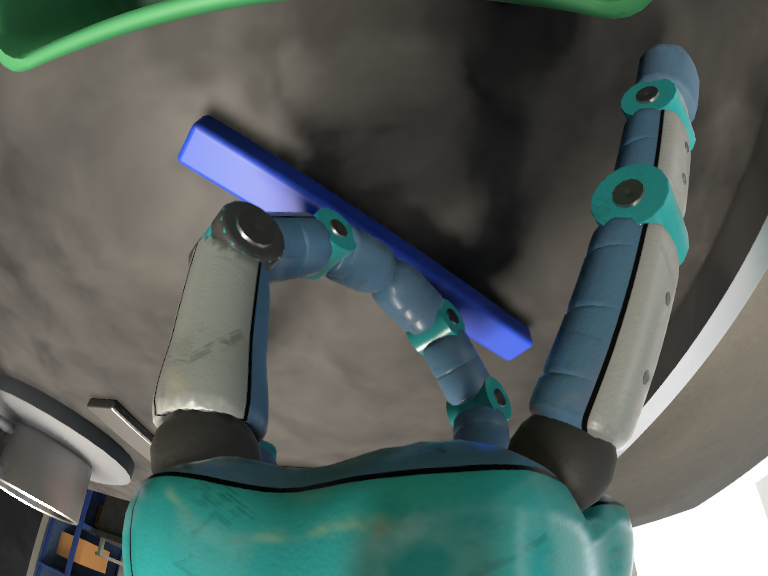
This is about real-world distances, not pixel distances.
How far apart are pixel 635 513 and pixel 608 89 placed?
6594 millimetres

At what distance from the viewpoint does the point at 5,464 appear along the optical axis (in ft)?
0.591

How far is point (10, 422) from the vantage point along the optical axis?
201mm

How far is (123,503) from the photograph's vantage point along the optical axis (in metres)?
2.226

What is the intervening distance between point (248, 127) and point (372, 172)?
38 mm

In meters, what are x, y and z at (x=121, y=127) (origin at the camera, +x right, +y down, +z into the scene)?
(-0.080, -0.049, 0.096)

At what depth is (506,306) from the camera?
14.6 centimetres

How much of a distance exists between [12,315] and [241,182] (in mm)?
186

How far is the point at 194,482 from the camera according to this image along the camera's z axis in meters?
0.035

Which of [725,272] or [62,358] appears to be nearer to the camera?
[725,272]

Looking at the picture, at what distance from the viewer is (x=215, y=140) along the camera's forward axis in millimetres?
92

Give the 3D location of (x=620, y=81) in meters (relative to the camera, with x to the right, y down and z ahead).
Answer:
(0.067, -0.058, 0.087)

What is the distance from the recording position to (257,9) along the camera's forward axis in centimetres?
7.8

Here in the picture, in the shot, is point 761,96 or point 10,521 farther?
point 10,521

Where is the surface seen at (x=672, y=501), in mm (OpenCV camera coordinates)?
(4421, 3271, 4310)

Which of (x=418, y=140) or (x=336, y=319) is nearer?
(x=418, y=140)

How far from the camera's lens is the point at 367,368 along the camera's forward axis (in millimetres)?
171

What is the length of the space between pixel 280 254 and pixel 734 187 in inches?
6.25

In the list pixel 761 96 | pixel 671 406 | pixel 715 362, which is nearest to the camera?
pixel 761 96

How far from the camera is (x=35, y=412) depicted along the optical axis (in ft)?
0.659

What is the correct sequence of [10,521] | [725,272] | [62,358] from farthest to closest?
[10,521], [62,358], [725,272]

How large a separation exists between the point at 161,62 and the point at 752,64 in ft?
0.597

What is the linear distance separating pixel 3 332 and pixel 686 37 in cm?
35.3
